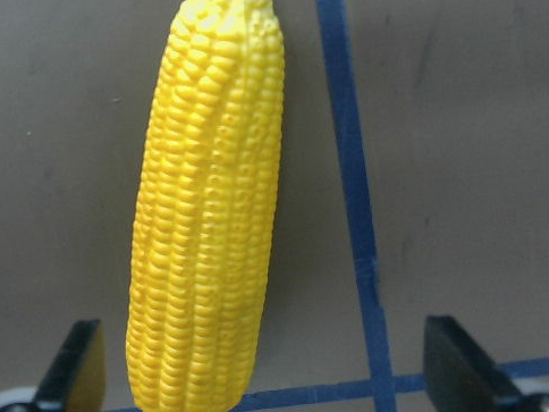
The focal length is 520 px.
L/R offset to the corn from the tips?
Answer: 15 millimeters to the left
